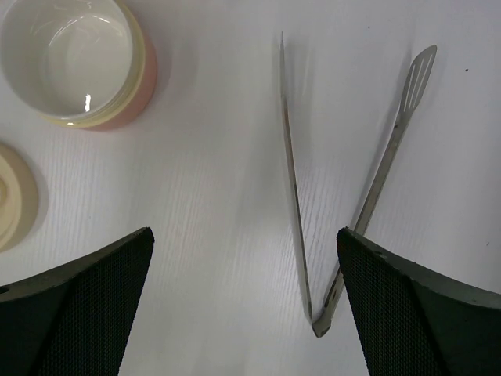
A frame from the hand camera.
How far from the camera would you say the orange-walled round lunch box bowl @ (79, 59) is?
~282 mm

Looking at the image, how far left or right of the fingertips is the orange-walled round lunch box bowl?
left 155 mm

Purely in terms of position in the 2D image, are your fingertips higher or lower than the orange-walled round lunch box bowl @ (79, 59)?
lower

